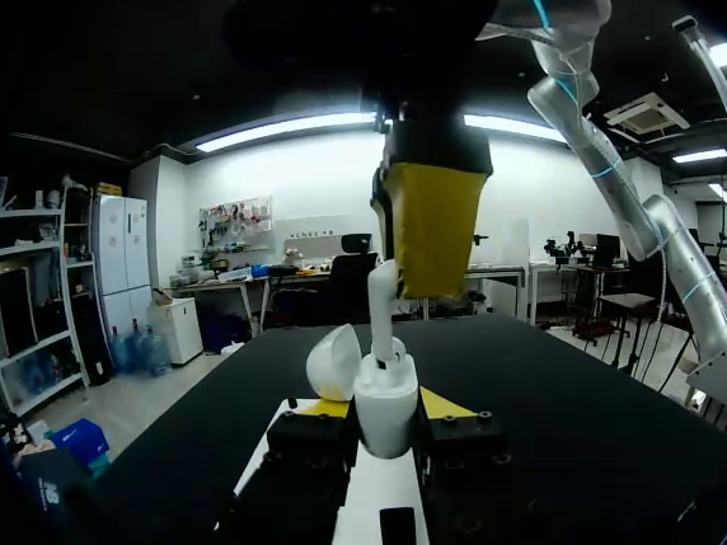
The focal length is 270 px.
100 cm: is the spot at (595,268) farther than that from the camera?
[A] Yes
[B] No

A

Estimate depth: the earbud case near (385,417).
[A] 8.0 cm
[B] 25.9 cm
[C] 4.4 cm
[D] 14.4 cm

A

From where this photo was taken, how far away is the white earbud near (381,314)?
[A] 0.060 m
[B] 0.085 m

B

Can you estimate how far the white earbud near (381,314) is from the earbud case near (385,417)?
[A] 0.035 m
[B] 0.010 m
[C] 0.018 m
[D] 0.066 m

A

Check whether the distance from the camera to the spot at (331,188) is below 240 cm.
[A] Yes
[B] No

B

